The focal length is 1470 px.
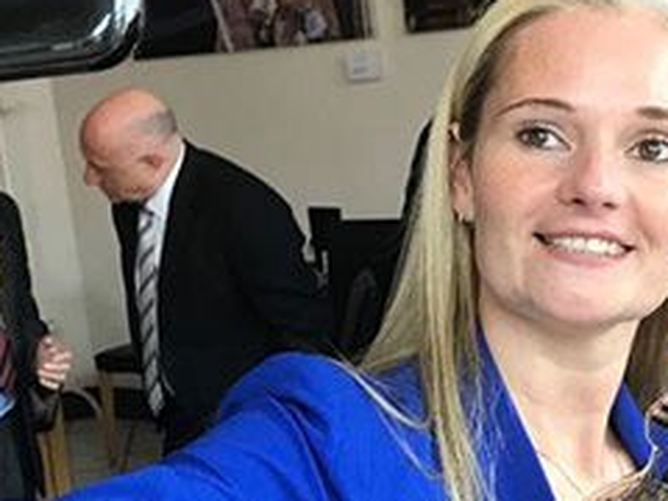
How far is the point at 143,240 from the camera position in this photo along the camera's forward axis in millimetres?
3194

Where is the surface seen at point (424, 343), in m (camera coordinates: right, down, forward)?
(0.07, 0.07, 1.10)

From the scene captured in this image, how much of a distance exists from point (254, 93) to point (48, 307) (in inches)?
54.1

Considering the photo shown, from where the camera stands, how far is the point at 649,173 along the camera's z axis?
1.03 m

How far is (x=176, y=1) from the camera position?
557cm

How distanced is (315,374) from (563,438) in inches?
8.7

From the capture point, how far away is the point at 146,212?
3.20 meters

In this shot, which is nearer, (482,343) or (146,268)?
(482,343)

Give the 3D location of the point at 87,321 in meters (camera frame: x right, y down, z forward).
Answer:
(-1.04, 0.30, 6.16)

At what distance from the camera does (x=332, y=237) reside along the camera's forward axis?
173 inches

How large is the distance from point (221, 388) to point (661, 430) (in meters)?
2.32

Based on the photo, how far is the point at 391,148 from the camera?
5.18m

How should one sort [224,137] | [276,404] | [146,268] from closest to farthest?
[276,404] → [146,268] → [224,137]

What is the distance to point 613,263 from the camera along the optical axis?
1023 millimetres

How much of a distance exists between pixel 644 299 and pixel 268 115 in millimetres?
4471

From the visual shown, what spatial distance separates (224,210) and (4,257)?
0.50 metres

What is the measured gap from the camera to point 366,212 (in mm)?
5297

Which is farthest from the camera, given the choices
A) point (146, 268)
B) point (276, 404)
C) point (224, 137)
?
point (224, 137)

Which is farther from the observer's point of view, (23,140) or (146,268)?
(23,140)

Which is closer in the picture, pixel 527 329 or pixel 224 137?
pixel 527 329

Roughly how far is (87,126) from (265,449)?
7.62 ft

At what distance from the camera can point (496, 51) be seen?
43.4 inches

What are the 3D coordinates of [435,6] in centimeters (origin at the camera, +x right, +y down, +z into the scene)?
(34, -82, 495)
